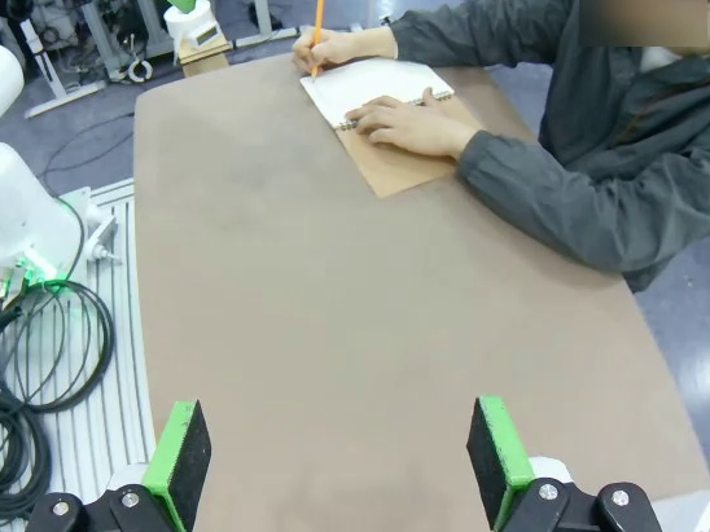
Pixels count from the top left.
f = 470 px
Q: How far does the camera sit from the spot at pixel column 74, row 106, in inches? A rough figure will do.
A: 82 inches
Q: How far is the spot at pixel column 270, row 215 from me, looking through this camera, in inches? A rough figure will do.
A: 23 inches
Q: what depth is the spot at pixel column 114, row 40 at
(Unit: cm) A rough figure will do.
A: 202 centimetres
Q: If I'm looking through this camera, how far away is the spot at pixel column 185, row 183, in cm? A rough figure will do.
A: 63 centimetres
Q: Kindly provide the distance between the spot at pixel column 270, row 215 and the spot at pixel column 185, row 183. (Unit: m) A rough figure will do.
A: 0.14 metres
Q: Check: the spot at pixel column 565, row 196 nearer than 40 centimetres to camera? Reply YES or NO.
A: NO
